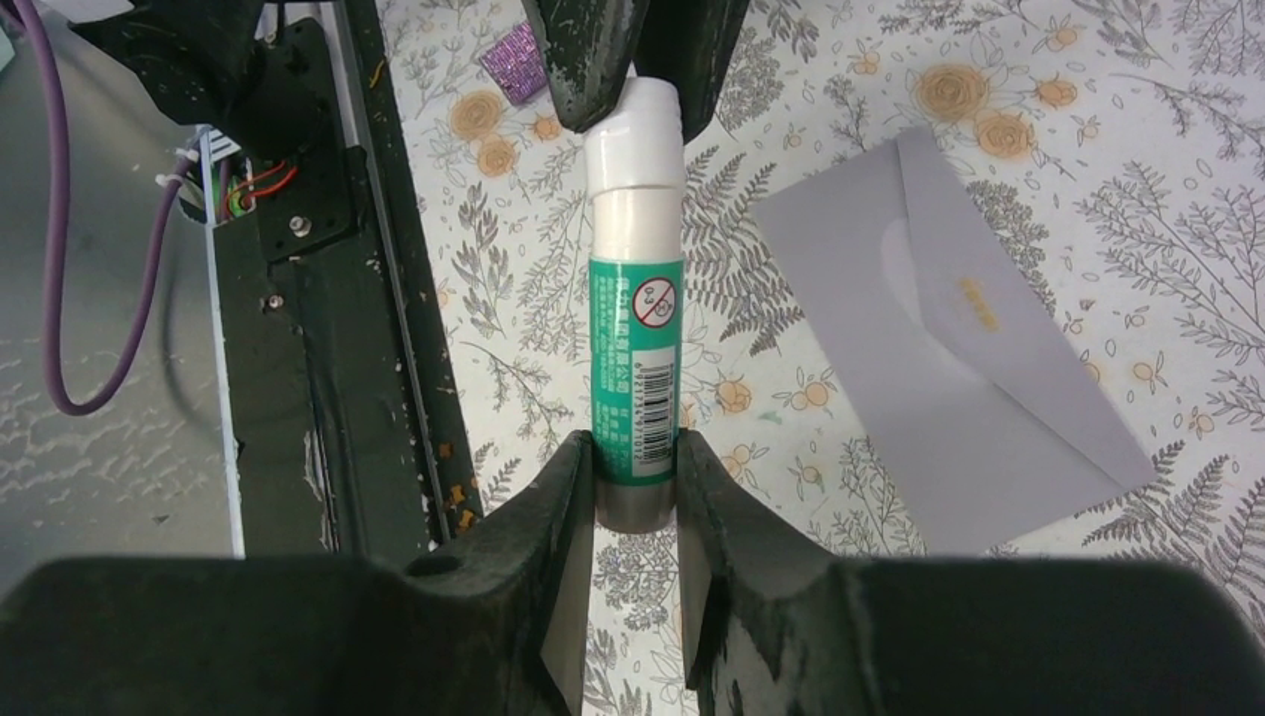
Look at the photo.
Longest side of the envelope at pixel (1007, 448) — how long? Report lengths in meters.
0.219
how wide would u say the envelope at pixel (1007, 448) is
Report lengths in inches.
4.3
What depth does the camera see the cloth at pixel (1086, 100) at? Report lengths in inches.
14.0
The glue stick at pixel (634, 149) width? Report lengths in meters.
0.018
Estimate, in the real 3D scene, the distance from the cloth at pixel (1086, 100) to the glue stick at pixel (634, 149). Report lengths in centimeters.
36.2
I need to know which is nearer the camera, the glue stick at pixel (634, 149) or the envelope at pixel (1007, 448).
glue stick
